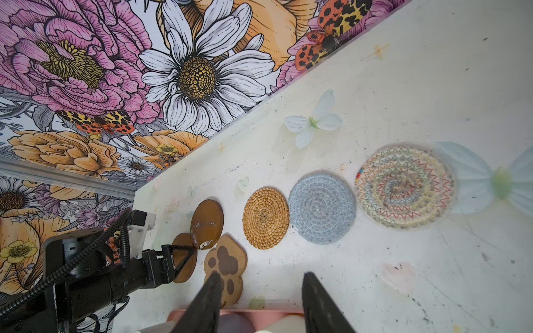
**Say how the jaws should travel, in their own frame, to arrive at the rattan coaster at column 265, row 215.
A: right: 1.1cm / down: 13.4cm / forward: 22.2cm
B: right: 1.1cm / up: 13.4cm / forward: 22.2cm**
A

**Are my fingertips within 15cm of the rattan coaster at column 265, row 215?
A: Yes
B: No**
B

